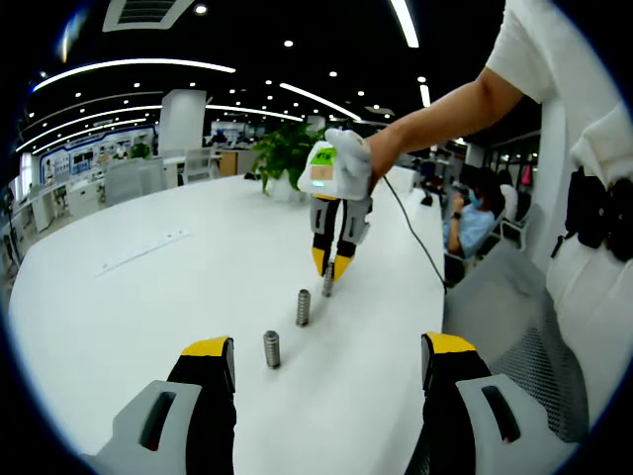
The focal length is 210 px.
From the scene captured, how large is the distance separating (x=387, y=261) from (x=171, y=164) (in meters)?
2.88

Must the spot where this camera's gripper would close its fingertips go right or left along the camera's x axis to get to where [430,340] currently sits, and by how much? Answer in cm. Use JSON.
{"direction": "right", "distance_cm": 5.2}

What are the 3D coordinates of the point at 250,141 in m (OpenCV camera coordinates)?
(-2.252, -3.072, 5.646)

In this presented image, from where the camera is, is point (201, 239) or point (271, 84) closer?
point (201, 239)

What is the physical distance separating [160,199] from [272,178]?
523 millimetres

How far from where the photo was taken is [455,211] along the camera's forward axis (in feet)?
3.38

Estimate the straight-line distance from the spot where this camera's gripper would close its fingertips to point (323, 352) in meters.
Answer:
0.15

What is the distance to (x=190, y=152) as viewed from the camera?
233.8 centimetres

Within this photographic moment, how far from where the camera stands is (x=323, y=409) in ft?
0.55

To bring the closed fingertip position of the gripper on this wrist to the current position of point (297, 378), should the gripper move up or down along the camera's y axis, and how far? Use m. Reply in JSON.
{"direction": "down", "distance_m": 0.096}

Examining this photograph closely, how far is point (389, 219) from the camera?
75.3 cm

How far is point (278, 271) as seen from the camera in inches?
15.09

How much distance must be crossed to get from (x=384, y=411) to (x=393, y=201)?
997mm

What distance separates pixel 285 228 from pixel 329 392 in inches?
17.38

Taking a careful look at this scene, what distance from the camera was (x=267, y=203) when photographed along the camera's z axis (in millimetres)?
745

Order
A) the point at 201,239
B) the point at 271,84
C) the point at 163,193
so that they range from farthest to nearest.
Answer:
the point at 271,84
the point at 163,193
the point at 201,239

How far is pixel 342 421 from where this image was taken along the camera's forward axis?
0.15m

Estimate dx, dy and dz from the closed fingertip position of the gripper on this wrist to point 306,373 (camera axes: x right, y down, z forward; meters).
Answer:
(-0.024, 0.093, 0.090)

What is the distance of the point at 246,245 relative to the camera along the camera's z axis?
45.2 cm

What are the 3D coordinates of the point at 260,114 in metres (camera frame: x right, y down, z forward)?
(-2.004, -4.001, 5.540)

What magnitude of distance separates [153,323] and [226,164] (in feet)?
14.72

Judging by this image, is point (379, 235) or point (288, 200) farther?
point (288, 200)

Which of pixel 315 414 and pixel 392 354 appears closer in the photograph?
pixel 315 414

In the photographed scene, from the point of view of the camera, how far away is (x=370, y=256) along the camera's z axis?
1.567ft

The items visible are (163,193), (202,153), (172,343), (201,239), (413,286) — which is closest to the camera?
(172,343)

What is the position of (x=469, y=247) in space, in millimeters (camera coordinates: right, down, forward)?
(746, 35, 892)

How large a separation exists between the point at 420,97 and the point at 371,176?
545.6 cm
